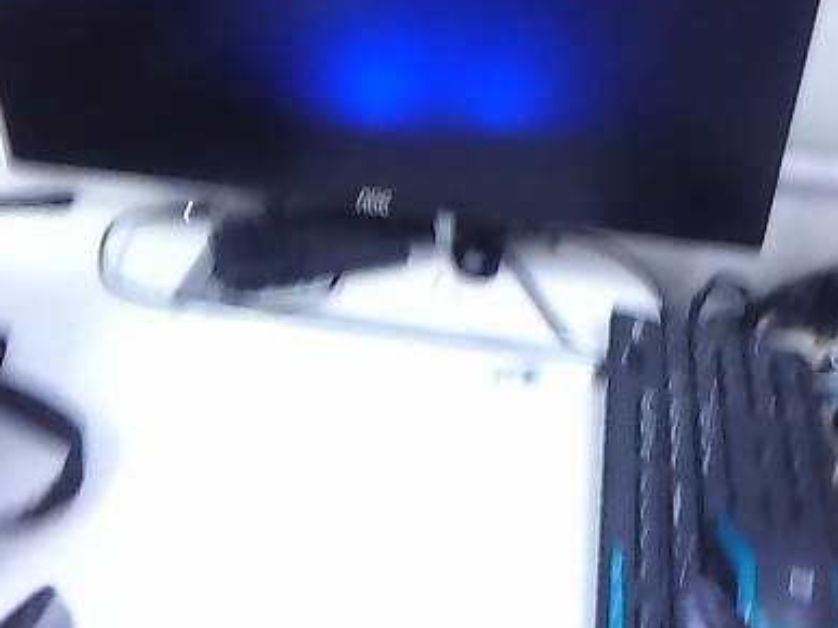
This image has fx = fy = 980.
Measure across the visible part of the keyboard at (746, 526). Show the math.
True size ≈ 12.8 cm
Endpoints: (600, 526), (836, 526)
Size in pixels = 836 - 600 = 236 px
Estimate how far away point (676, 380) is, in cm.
64.7
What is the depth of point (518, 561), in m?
0.552
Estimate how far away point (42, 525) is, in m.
0.551
